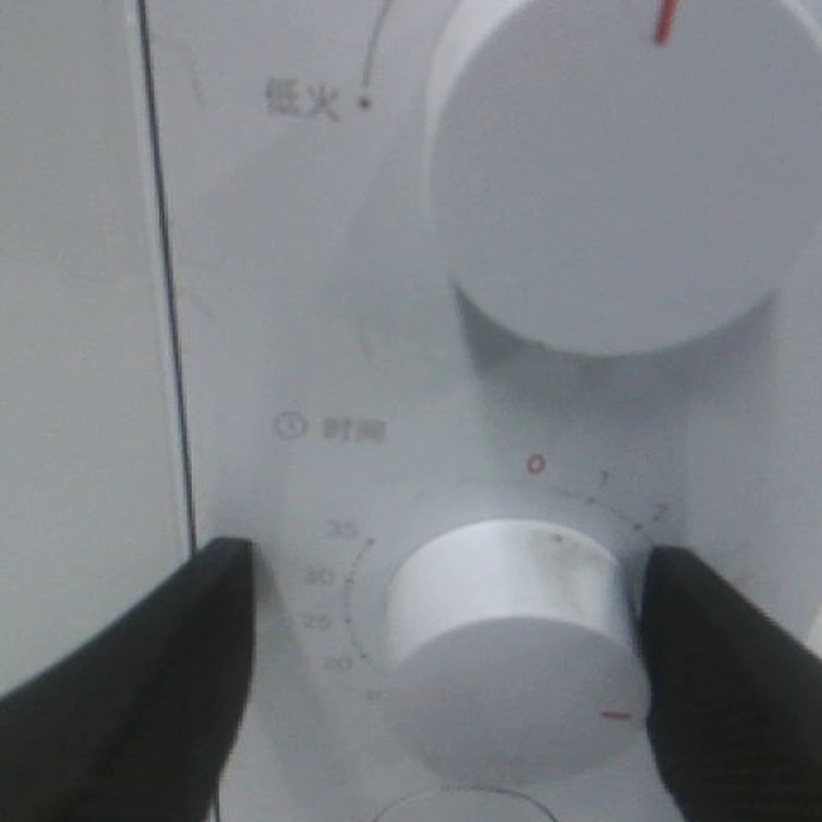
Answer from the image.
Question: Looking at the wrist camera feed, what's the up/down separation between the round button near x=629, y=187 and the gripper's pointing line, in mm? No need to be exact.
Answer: Move 61 mm up.

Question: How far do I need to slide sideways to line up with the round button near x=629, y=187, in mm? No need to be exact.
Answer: Roughly 15 mm to the right.

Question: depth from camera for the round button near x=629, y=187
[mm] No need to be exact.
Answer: 76 mm from the camera.

